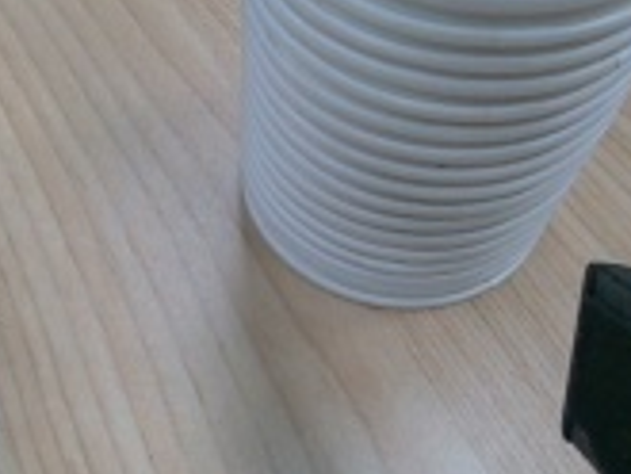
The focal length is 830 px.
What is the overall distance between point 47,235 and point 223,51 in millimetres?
70

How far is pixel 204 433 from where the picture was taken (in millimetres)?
168

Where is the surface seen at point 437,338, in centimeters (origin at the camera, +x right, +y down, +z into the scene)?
(2.6, 2.2, 18.4)

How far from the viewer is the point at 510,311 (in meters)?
0.188

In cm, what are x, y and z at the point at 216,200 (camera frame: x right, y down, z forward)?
(-2.4, -0.9, 19.7)

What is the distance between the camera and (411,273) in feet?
0.567

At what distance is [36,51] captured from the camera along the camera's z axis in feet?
0.715

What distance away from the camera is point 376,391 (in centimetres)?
17.6

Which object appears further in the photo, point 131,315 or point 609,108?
point 131,315

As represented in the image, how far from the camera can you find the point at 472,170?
5.67 inches

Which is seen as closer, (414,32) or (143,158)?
(414,32)

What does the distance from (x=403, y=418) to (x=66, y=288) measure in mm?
79

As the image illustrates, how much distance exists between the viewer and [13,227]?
189 mm

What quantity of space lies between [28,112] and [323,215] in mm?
90

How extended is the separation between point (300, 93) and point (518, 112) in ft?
0.115

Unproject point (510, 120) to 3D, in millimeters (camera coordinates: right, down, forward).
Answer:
(30, -18, 134)

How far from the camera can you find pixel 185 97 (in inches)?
8.38

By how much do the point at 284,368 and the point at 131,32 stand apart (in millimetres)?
105

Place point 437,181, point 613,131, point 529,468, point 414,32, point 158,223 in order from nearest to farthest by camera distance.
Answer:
point 414,32, point 437,181, point 529,468, point 158,223, point 613,131

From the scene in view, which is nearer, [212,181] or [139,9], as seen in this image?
[212,181]

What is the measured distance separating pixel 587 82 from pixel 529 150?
1.5 cm

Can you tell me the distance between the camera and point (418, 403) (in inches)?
6.90

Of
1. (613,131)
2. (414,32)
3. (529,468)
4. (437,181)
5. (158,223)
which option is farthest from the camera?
(613,131)
